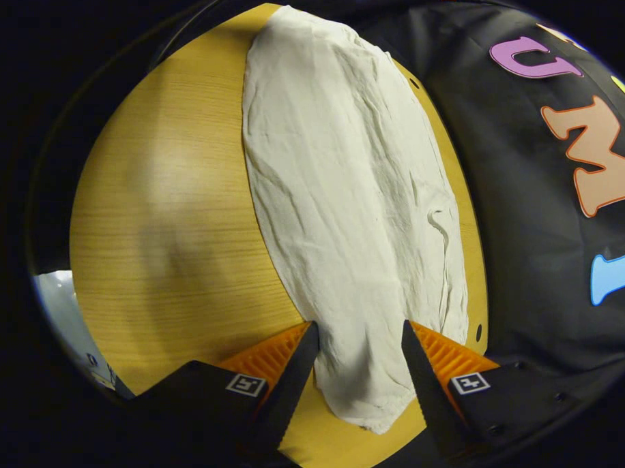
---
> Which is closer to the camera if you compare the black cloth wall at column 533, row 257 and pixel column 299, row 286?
That's pixel column 299, row 286.
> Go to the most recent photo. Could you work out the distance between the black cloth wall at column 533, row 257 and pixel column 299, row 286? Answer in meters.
The distance is about 0.638 m.
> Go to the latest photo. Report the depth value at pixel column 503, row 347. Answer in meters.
It's roughly 0.408 m from the lens.
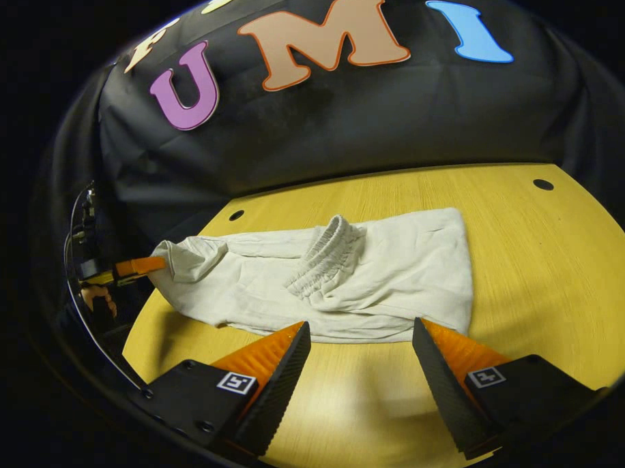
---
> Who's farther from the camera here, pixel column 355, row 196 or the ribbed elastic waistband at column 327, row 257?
It would be pixel column 355, row 196.
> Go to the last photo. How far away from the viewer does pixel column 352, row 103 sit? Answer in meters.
Around 0.425 m.
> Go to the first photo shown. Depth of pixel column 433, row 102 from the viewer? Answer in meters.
Estimated at 0.633 m.
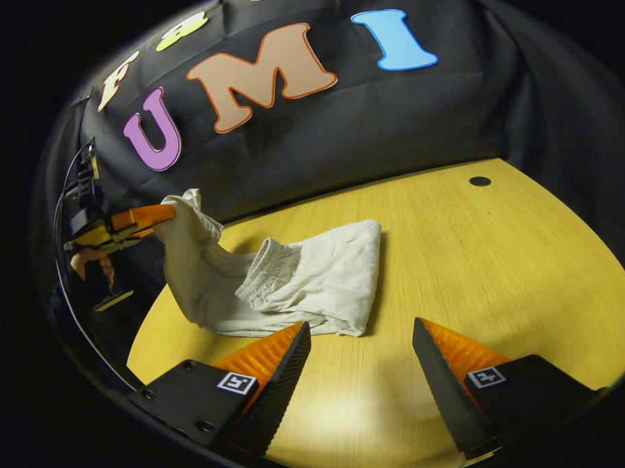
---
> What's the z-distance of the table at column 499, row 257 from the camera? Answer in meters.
Its depth is about 0.231 m.
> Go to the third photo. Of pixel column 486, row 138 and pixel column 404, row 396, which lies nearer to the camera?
That would be pixel column 404, row 396.
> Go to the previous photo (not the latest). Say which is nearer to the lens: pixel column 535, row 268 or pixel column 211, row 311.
Pixel column 535, row 268, I think.
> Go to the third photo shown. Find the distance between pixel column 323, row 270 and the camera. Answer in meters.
About 0.321 m.
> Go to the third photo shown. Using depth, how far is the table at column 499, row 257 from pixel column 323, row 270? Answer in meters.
0.271 m
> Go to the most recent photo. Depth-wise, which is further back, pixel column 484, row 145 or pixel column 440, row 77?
Pixel column 484, row 145, I'd say.
